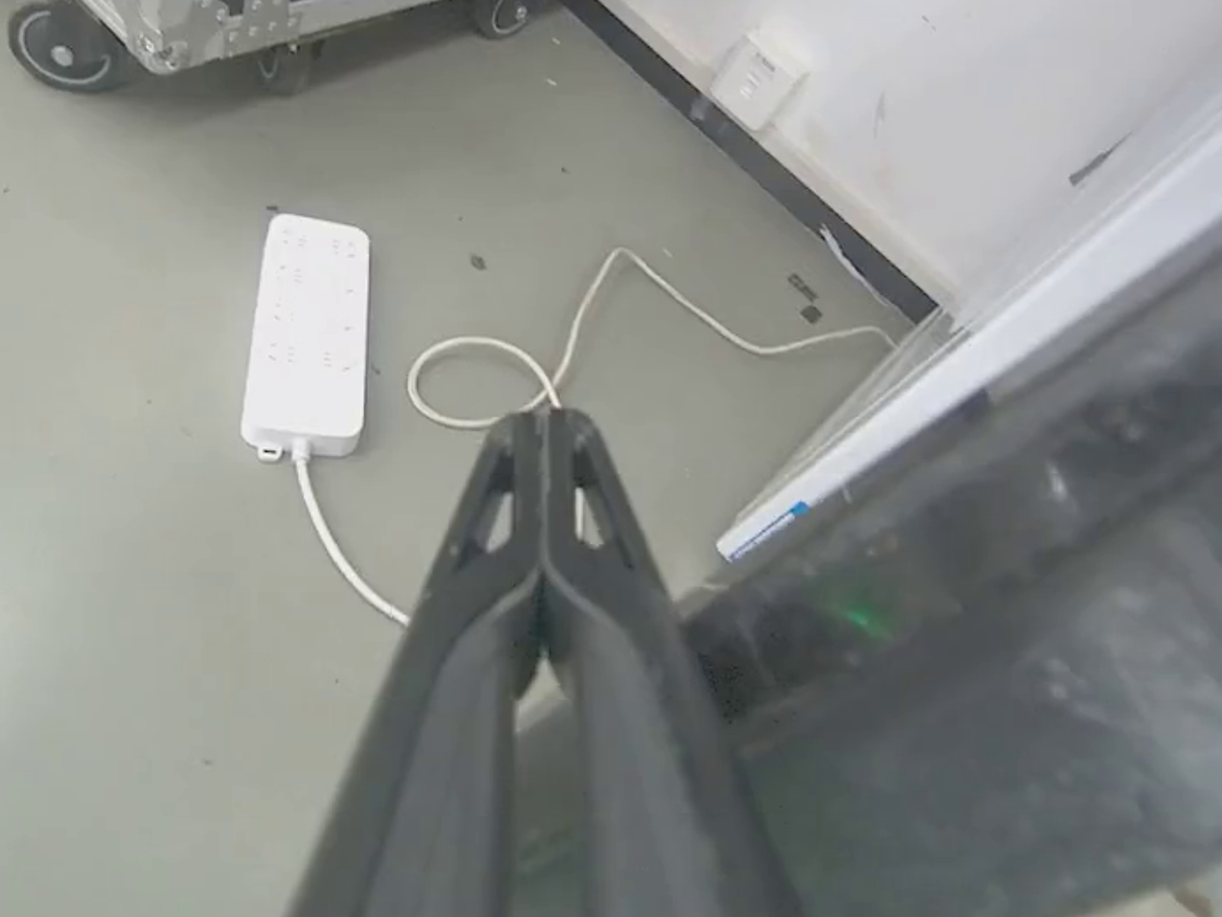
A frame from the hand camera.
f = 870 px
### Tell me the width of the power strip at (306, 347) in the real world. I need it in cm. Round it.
10 centimeters

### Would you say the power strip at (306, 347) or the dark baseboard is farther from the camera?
the dark baseboard

